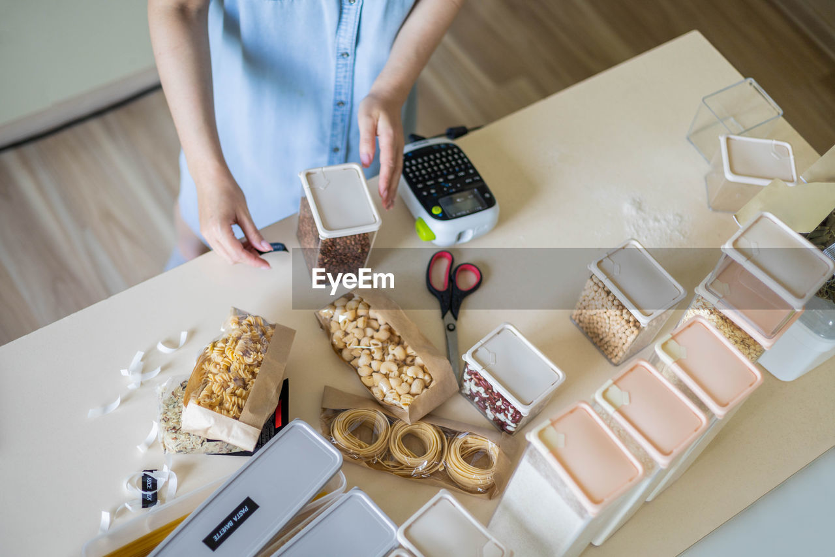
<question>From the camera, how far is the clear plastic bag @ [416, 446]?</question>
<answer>around 1.18 m</answer>
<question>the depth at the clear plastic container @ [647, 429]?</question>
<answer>around 0.97 m</answer>
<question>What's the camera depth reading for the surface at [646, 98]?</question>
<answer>around 1.54 m</answer>
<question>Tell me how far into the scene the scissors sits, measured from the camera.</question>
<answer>around 1.28 m</answer>
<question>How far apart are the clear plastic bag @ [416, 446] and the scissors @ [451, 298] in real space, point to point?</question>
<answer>around 0.22 m</answer>
